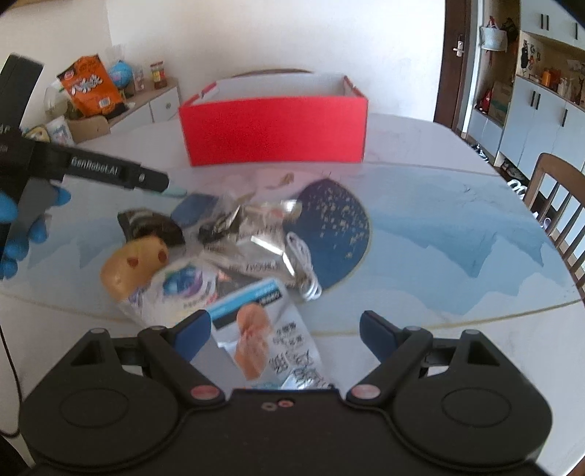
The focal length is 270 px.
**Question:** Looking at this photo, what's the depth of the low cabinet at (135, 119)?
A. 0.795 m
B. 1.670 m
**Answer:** A.

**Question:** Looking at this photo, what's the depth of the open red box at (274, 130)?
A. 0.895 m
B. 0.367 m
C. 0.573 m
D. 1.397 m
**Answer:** B.

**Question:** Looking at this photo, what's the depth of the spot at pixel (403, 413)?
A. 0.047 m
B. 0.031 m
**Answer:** A.

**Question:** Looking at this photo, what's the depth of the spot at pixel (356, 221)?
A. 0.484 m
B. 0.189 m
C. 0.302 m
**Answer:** C.

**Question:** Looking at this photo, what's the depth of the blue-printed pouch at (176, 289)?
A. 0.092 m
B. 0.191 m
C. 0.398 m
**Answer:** B.

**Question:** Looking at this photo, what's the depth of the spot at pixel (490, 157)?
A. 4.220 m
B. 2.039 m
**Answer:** B.

